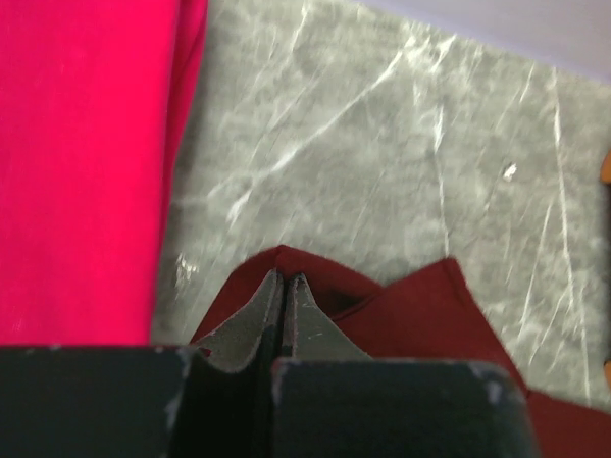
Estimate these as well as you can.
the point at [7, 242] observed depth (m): 0.134
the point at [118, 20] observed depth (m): 0.151
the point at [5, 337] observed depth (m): 0.133
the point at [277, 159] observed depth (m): 0.241
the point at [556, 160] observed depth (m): 0.290
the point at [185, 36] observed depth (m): 0.178
